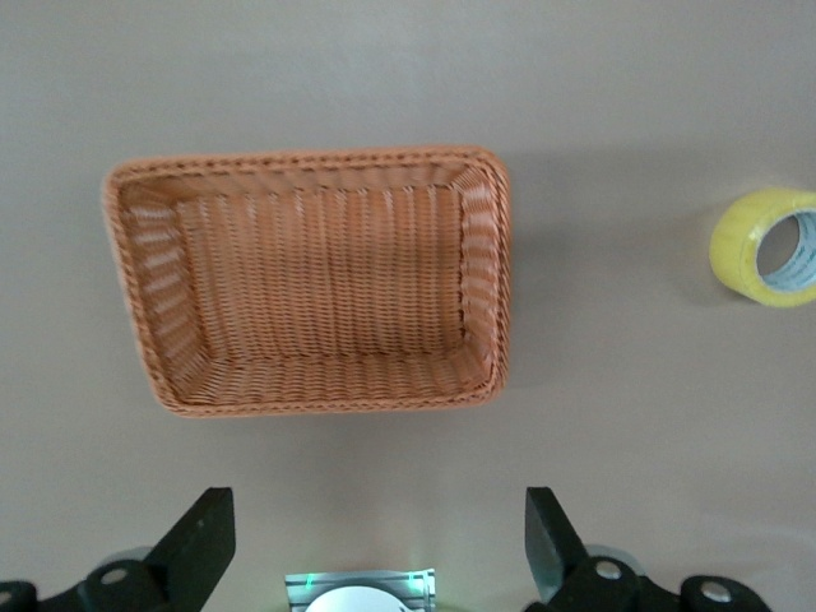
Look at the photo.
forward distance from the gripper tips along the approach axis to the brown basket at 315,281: 13 in
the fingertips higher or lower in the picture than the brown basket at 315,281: lower
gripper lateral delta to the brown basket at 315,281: 3 in left
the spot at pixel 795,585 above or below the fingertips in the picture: below
